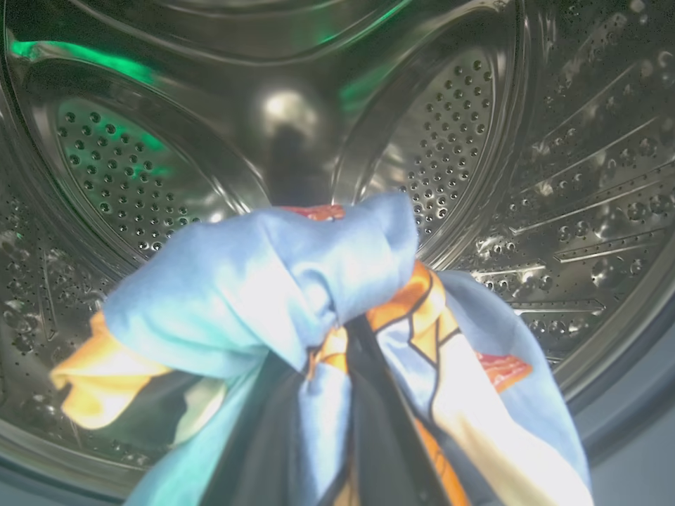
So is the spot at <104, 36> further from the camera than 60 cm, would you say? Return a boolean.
false
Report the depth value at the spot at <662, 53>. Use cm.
Roughly 24.0 cm from the viewpoint.
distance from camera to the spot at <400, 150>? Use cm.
Estimated at 39.4 cm.
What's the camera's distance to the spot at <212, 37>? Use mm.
Approximately 309 mm.
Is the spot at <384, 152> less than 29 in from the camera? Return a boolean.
true
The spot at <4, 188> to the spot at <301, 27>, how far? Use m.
The distance is about 0.294 m.
